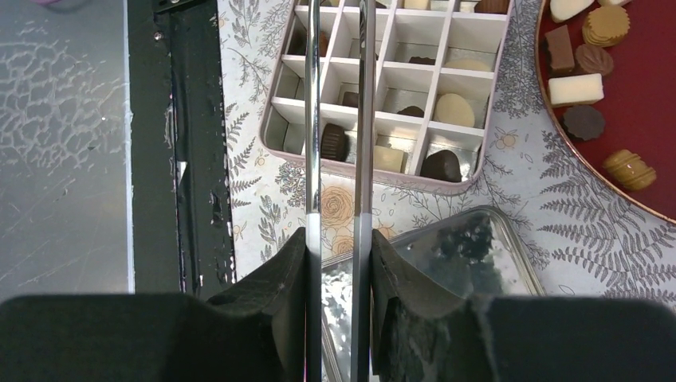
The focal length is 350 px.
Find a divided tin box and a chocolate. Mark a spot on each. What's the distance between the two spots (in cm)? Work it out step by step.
Divided tin box: at (446, 33), depth ≈ 26.7 cm
Chocolate: at (583, 118), depth ≈ 26.2 cm
Offset across the image ≈ 12.3 cm
Depth offset = 26.7 - 26.2 = 0.5 cm
Distance = sqrt(offset across the image^2 + depth offset^2) = sqrt(12.3^2 + 0.5^2) = 12.3 cm
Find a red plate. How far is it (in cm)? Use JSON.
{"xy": [637, 107], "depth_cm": 26.9}
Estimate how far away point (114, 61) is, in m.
0.41
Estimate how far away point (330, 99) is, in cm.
30.6
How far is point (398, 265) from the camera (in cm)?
10.1
